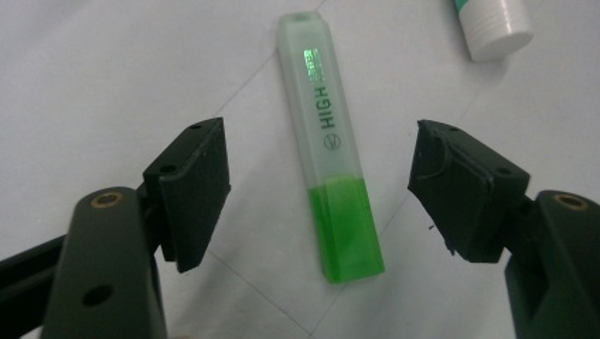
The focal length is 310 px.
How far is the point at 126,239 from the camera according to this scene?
6.0 centimetres

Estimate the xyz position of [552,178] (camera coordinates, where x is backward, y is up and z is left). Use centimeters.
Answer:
(-14.7, -0.5, -12.3)

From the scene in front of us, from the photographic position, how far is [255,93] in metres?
0.142

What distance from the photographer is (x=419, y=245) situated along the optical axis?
13.4cm

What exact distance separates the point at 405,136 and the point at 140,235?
0.121 metres

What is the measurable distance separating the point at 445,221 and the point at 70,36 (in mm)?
174

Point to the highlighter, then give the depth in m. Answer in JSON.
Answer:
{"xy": [329, 149], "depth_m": 0.126}

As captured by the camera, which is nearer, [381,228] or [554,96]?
[381,228]

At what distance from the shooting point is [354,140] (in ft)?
0.437

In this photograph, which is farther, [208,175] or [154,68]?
[154,68]

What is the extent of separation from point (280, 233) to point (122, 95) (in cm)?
9.4

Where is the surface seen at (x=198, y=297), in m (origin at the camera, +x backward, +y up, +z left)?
(-0.122, -0.052, 0.040)

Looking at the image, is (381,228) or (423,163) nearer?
(423,163)

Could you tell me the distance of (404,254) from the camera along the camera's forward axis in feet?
0.435

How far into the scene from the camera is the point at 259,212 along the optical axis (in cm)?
13.1

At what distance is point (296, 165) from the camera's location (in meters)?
0.137

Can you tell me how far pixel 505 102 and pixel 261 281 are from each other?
147mm

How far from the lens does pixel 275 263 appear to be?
0.419 feet
